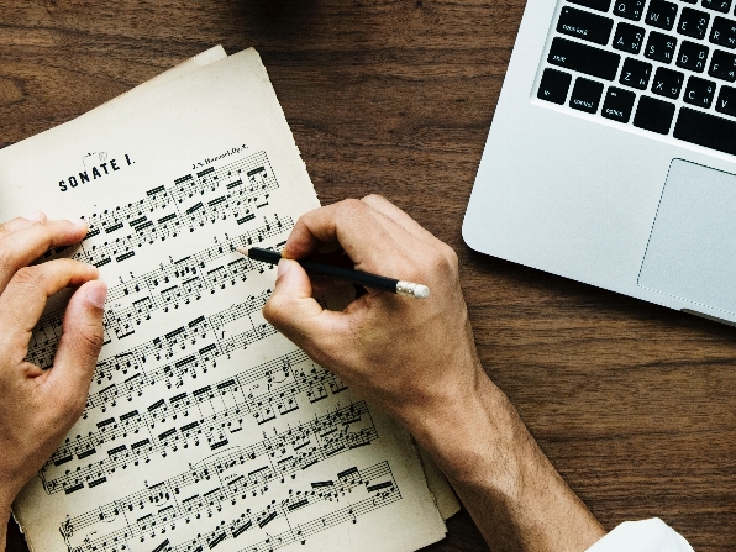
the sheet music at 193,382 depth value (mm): 739
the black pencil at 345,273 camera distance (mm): 674
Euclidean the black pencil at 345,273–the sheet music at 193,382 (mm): 124
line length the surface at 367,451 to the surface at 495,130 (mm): 202
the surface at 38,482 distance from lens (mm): 742
